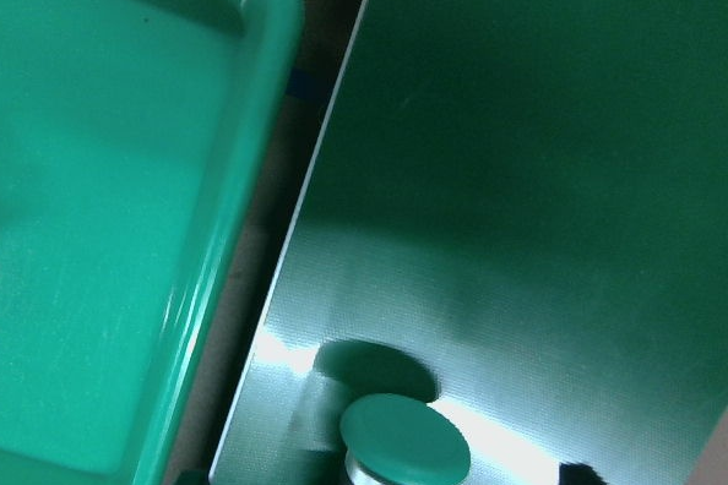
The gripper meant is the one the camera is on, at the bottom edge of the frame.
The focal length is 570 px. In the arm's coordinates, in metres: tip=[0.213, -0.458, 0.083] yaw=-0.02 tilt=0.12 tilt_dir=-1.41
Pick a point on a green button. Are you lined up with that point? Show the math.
Green button: at (403, 437)
Going straight down, the gripper lands at: (379, 477)
Error right in the image ≈ 0.008 m
Error up in the image ≈ 0.008 m
Image right, in the arm's axes = (cos(yaw), sin(yaw)) = (cos(-0.02), sin(-0.02)) = (1.000, -0.020)
Image up, in the arm's axes = (-sin(yaw), cos(yaw)) = (0.020, 1.000)
Move = error right * image right + error up * image up = 0.008 * (1.000, -0.020) + 0.008 * (0.020, 1.000) = (0.008, 0.008) m
Goal = tip + move = (0.213, -0.458) + (0.008, 0.008) = (0.221, -0.450) m
Distance to move = sqrt(0.008^2 + 0.008^2) = 0.011 m
Lined up (within 0.02 m)? 0.011 < 0.02, so yes
